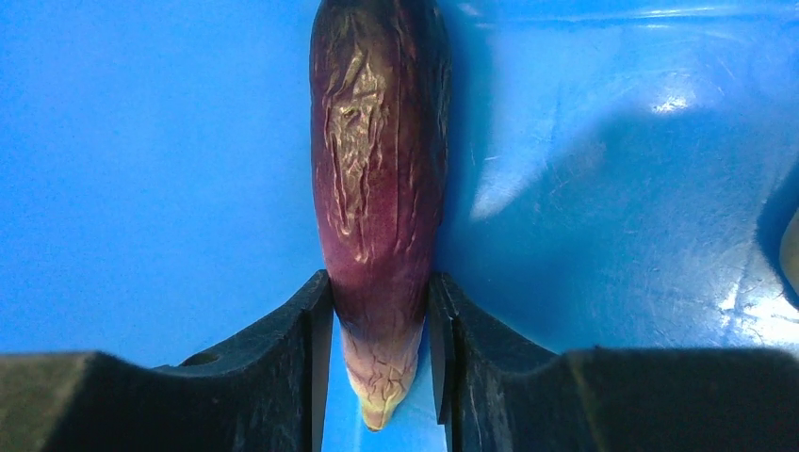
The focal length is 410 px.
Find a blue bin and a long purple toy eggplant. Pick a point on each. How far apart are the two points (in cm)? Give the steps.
Blue bin: at (623, 192), depth: about 11.9 cm
Long purple toy eggplant: at (381, 63), depth: about 10.2 cm
Offset across the image: about 7.7 cm
Depth offset = 11.9 - 10.2 = 1.7 cm
Straight-line distance = sqrt(offset across the image^2 + depth offset^2) = sqrt(7.7^2 + 1.7^2) = 7.9 cm
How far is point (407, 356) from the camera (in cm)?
13.7
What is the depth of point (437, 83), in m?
0.11
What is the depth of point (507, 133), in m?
0.13
